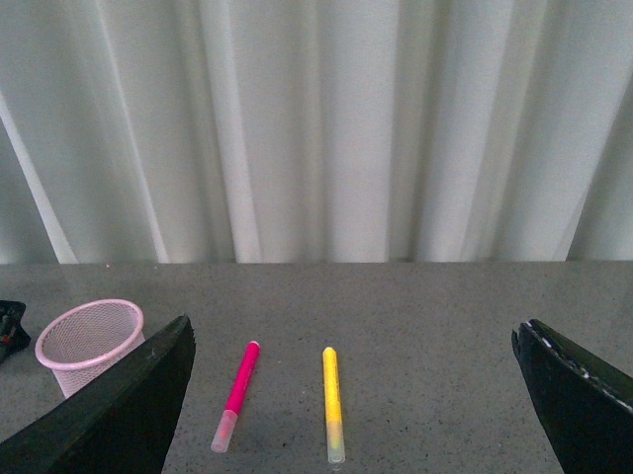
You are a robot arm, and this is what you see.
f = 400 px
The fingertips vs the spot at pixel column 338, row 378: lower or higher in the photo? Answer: higher
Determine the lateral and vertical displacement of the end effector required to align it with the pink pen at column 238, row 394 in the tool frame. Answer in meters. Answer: left 0.09, down 0.27
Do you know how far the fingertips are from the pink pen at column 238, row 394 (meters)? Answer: 0.35
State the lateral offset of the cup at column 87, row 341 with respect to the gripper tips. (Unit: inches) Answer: left 9
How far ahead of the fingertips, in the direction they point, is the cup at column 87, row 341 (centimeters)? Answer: 20
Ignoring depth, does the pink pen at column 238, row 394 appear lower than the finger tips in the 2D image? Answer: yes
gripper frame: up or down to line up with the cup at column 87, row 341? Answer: down
